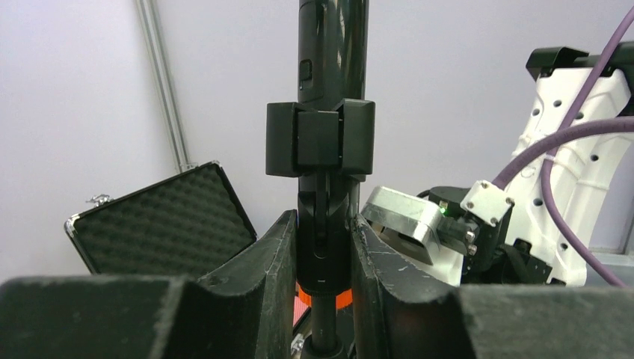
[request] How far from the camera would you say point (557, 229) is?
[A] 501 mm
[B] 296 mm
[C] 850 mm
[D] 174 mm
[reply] B
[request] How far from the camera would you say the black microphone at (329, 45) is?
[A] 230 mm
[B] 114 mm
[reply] B
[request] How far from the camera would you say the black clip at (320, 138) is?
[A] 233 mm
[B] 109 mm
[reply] B
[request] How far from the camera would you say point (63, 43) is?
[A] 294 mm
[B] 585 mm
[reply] B
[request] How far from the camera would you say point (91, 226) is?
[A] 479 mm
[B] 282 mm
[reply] A
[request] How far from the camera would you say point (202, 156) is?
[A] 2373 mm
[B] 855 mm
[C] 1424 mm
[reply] B
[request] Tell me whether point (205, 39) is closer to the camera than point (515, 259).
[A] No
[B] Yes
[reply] A
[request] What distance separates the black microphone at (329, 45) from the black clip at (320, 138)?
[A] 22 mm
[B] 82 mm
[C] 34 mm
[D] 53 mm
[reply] C
